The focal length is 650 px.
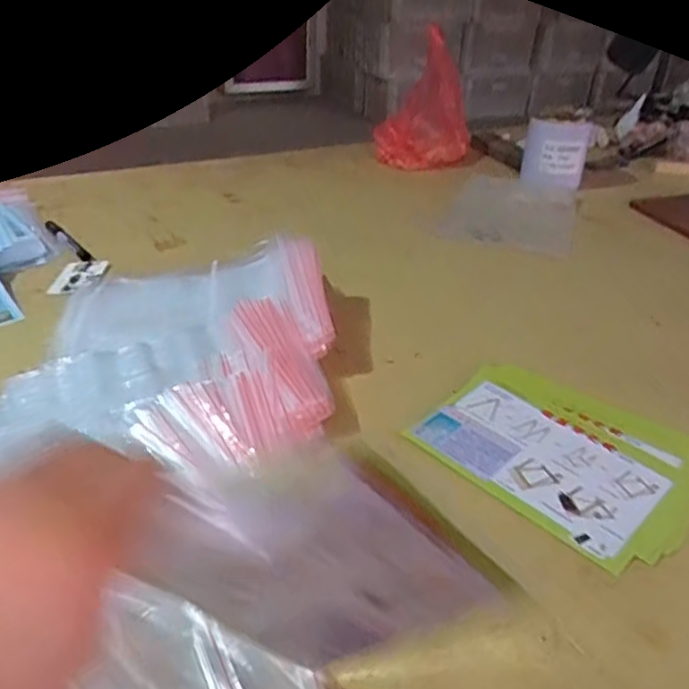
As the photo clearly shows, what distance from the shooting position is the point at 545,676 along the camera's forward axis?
406 millimetres

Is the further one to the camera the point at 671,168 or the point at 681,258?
the point at 671,168

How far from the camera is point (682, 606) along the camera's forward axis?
0.449 m

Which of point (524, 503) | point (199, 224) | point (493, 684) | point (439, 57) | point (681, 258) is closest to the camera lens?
point (493, 684)

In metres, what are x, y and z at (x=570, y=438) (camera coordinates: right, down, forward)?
(0.202, 0.084, 0.582)

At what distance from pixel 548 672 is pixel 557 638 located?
2.4 centimetres

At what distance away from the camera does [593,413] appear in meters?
0.613

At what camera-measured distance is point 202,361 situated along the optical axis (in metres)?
0.615

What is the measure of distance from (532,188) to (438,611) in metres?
0.901

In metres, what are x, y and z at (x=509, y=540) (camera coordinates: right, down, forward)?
(0.124, 0.147, 0.488)

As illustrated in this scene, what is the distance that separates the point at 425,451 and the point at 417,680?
0.201 m

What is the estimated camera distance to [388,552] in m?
0.301

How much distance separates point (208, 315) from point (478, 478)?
0.323 metres

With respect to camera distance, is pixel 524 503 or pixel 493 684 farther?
pixel 524 503

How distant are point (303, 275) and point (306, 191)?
42.8 centimetres

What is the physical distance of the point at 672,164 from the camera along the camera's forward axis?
122.4 cm

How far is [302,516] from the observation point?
0.287 metres

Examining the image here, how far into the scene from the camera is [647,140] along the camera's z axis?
1387mm

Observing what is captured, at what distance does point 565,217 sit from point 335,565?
889 mm

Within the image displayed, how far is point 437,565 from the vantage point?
0.309 meters

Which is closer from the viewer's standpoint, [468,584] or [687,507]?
[468,584]

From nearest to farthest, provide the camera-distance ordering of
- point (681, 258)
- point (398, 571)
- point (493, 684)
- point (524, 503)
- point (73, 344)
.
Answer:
point (398, 571) < point (493, 684) < point (524, 503) < point (73, 344) < point (681, 258)

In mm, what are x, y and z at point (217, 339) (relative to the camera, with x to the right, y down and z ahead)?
(-124, -5, 637)
